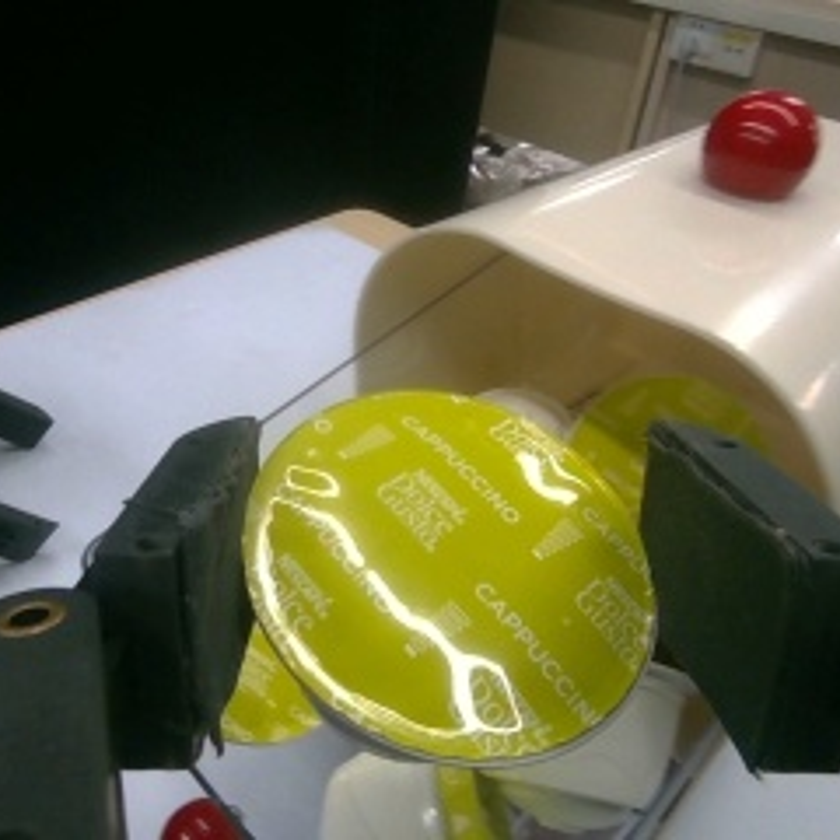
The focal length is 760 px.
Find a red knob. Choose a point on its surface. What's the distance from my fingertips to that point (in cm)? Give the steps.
Where the fingertips would meet: at (440, 464), depth ≈ 11.2 cm
Red knob: at (761, 148), depth ≈ 17.3 cm
Ahead = object depth - fingertip depth = 17.3 - 11.2 = 6.1 cm
Right of the fingertips ≈ 7.8 cm
Down from the fingertips ≈ -6.9 cm
Distance = √(ahead² + right² + down²) = √(6.1² + 7.8² + (-6.9)²) = 12.1 cm
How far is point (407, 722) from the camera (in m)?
0.079
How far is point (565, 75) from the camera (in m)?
1.689
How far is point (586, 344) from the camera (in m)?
0.260
